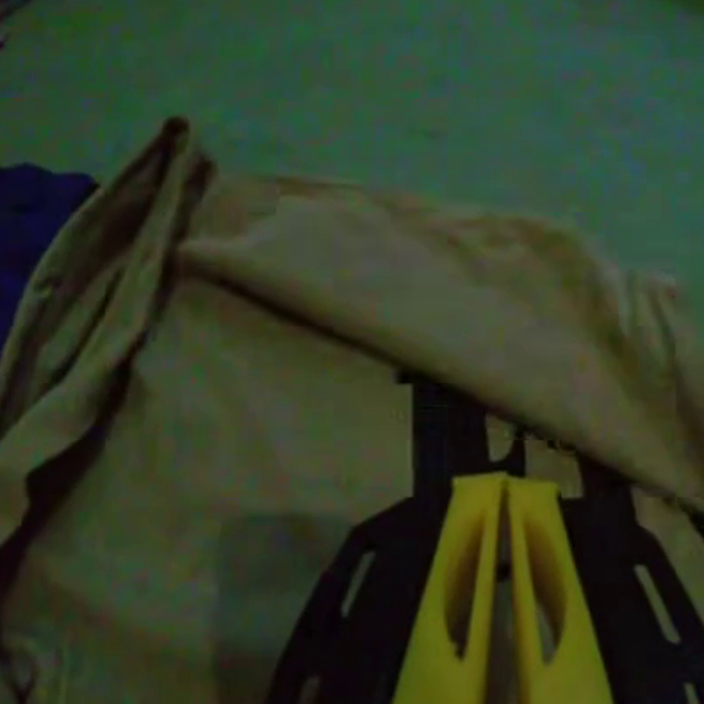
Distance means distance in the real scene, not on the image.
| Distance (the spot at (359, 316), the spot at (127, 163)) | 203 millimeters |
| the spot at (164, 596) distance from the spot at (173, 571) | 10 millimeters |
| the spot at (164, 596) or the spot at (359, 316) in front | the spot at (164, 596) |
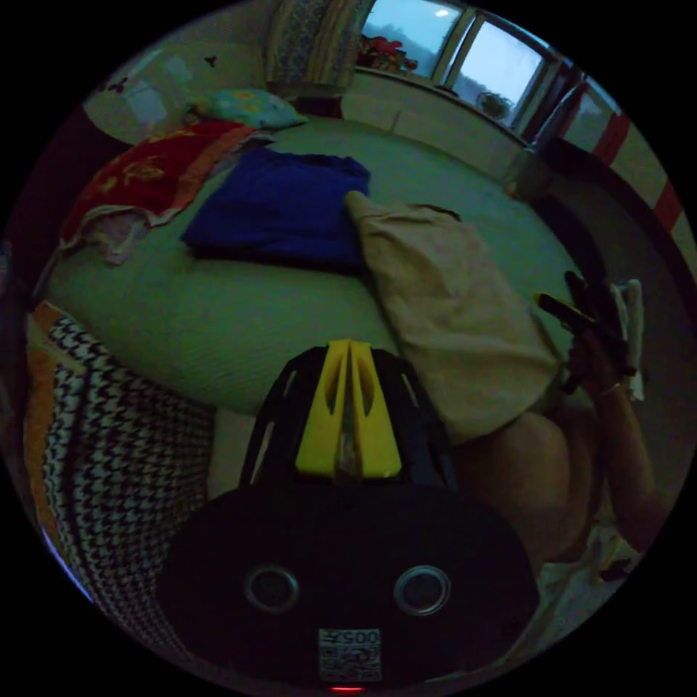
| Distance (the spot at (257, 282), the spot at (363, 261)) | 153 millimeters |
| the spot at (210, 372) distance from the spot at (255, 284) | 132 millimeters |
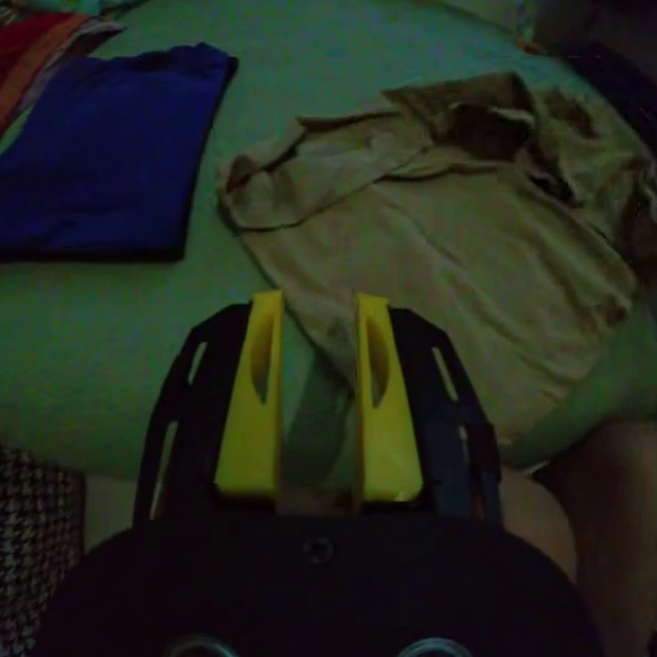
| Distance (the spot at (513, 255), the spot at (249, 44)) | 550 millimeters |
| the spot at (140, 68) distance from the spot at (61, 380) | 425 millimeters |
